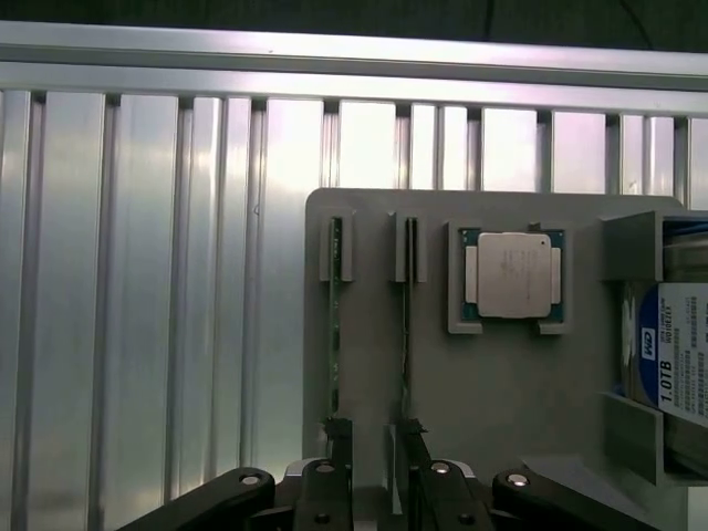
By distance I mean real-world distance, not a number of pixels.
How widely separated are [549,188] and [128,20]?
1.216 metres

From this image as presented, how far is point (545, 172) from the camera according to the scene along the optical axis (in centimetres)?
24.4

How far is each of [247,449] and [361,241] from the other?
0.127 meters

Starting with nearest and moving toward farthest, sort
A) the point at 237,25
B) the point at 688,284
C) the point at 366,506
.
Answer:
1. the point at 688,284
2. the point at 366,506
3. the point at 237,25

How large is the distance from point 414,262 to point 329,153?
0.265ft

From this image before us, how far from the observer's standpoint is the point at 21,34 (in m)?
0.234

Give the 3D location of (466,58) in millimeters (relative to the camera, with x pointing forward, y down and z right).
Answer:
(244, -120, 64)

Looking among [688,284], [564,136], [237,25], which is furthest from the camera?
[237,25]

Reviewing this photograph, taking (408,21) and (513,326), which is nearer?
(513,326)

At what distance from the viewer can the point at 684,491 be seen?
9.37 inches

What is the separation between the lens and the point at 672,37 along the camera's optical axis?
1.155 meters

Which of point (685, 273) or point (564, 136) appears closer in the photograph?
point (685, 273)

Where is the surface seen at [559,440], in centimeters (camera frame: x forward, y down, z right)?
(23.1, 9.1, 11.0)

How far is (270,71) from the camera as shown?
9.49 inches

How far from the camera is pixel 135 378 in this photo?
0.758 feet

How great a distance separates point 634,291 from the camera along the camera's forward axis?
218mm

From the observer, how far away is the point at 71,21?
1.066m

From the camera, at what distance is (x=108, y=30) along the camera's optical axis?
235mm

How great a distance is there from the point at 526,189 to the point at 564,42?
115.0 cm

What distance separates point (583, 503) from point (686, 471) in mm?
143

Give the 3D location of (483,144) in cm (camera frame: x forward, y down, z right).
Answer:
(24.2, -7.0, 7.3)

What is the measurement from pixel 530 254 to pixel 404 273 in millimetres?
66

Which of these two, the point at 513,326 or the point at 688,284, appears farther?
the point at 513,326
